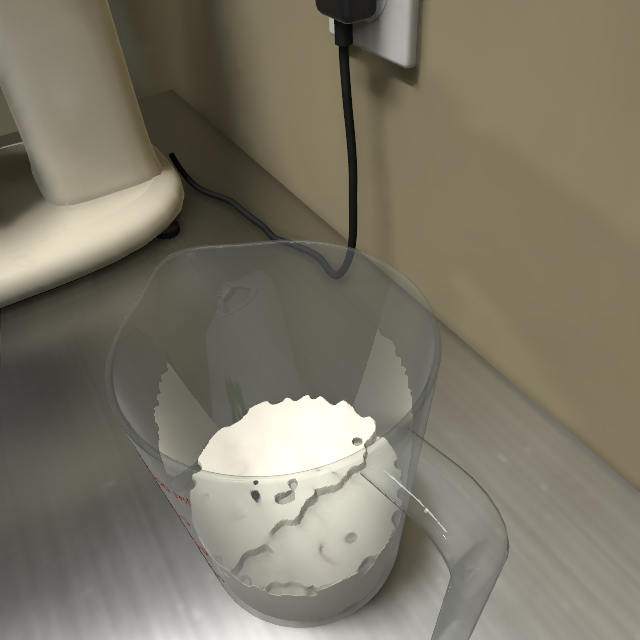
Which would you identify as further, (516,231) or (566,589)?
(516,231)

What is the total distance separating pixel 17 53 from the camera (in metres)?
0.419

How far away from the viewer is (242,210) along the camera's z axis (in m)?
0.530

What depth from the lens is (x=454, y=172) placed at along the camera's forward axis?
33.8 centimetres

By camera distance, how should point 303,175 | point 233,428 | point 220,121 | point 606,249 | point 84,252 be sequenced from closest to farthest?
1. point 606,249
2. point 233,428
3. point 84,252
4. point 303,175
5. point 220,121

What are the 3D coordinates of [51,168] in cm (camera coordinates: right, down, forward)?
(-22.4, -12.6, 47.9)

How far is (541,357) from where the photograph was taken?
1.104 ft

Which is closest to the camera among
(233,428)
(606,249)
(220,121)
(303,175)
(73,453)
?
(606,249)

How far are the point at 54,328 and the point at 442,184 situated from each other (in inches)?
11.91

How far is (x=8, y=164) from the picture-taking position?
0.561 metres

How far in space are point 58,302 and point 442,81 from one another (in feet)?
1.089

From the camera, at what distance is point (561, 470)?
323 millimetres

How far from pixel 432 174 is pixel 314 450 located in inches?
7.30

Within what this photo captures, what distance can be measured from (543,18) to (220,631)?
0.313m

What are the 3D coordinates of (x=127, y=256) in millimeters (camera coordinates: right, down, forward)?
(-167, -55, 499)

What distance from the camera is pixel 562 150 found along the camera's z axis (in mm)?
266

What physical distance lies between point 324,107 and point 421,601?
34.3 centimetres

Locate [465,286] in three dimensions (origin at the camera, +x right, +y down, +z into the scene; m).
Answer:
(0.095, -0.022, 0.374)

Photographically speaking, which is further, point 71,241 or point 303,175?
point 303,175

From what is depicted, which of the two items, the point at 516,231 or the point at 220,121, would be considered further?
the point at 220,121

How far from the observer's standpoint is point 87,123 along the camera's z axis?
0.469 meters

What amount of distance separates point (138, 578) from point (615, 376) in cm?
26.4

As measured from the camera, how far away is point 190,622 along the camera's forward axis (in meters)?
0.276
